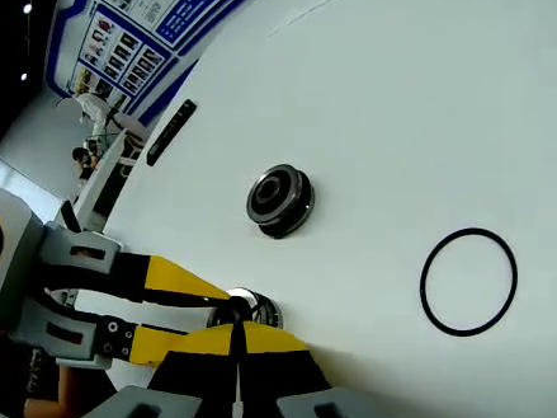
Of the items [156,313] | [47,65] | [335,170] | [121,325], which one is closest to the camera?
[121,325]

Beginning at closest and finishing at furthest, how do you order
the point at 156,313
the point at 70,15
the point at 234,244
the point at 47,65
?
the point at 234,244, the point at 156,313, the point at 70,15, the point at 47,65

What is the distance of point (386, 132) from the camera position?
150mm

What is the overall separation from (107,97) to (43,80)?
1384mm

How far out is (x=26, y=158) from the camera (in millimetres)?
2622

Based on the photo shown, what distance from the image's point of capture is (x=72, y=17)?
170.5 cm

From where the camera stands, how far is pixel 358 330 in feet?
0.349

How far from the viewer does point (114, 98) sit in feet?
9.524

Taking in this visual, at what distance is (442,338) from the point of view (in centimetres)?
8.1

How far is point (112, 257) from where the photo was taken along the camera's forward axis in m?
0.127

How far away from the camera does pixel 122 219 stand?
1.483ft

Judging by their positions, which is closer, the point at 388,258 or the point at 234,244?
the point at 388,258

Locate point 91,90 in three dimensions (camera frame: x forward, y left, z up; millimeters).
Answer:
(2806, 2541, 1653)

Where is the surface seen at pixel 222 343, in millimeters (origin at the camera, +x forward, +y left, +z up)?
(88, 19, -50)

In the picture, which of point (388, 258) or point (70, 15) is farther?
point (70, 15)

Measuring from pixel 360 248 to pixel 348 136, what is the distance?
7.9 centimetres

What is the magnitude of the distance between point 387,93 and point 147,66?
10.085ft

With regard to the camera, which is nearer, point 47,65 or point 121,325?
point 121,325

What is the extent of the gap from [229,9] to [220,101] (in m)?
2.050

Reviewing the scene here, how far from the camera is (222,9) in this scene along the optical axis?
1769 mm

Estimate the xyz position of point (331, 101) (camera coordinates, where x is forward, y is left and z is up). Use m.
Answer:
(0.201, -0.045, 0.085)

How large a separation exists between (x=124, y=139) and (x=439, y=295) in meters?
2.185

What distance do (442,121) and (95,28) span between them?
3261mm
